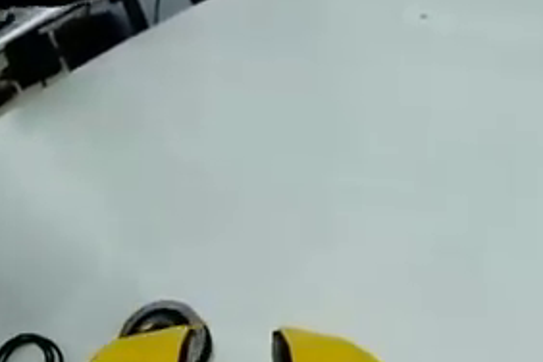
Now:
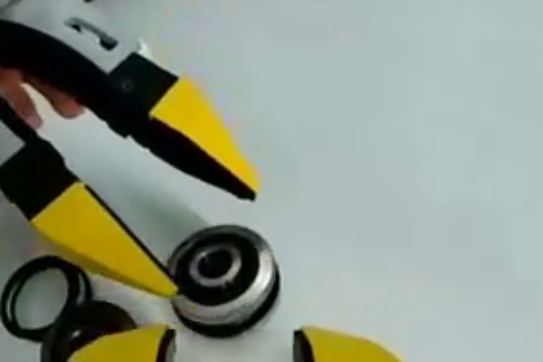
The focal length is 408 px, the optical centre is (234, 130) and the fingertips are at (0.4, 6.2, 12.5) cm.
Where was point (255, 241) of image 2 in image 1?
[188, 315]
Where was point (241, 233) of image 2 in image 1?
[178, 309]
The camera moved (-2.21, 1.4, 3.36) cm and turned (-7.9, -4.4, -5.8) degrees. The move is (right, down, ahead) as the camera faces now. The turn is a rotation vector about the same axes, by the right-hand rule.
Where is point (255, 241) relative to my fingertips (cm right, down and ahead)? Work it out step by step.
Match in image 1: (188, 315)
Lens distortion: too large to triangulate
Depth: about 14.8 cm
Right of the camera = (x - centre x) * depth / focal length = (255 - 234) * 14.8 / 408 = 0.8 cm
Down from the camera = (y - centre y) * depth / focal length = (241 - 130) * 14.8 / 408 = 4.0 cm
Offset = (right, down, depth) - fingertips = (0.8, 4.0, 14.8) - (0.4, 6.2, 12.5) = (0.4, -2.2, 2.3) cm
If I closed now, would that point be between the fingertips? no
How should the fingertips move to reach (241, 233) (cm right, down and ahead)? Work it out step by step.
Match in image 1: (178, 309)
Lens distortion: too large to triangulate
Depth: about 15.2 cm
Right of the camera = (x - centre x) * depth / focal length = (241 - 234) * 15.2 / 408 = 0.3 cm
Down from the camera = (y - centre y) * depth / focal length = (233 - 130) * 15.2 / 408 = 3.8 cm
Offset = (right, down, depth) - fingertips = (0.3, 3.8, 15.2) - (0.4, 6.2, 12.5) = (-0.1, -2.4, 2.7) cm
If I closed now, would that point be between the fingertips? no
